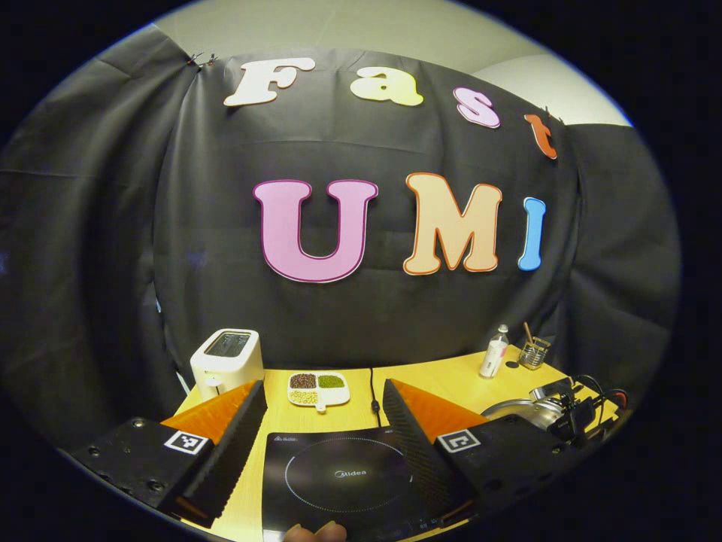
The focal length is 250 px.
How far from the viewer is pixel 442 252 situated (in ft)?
2.088

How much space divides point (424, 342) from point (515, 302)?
378mm

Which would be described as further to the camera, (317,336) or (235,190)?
(317,336)

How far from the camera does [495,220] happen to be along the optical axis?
2.100ft

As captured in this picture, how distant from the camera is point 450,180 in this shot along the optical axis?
60.1 cm

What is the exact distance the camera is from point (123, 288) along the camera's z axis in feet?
1.254

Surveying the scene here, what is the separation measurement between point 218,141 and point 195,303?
1.796 feet

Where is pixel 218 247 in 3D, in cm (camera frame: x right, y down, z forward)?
(-37.5, -7.4, 55.4)

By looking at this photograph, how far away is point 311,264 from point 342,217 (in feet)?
0.511

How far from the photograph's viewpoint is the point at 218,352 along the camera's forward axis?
413 millimetres

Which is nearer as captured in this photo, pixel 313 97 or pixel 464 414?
pixel 464 414

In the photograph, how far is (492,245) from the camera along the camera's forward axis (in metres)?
0.657

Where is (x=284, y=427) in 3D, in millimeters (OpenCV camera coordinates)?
(-144, 374, 384)

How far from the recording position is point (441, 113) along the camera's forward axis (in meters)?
0.565

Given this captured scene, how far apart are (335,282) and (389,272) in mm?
146

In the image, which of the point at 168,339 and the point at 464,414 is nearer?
the point at 464,414

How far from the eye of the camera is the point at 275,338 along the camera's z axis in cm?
62.9
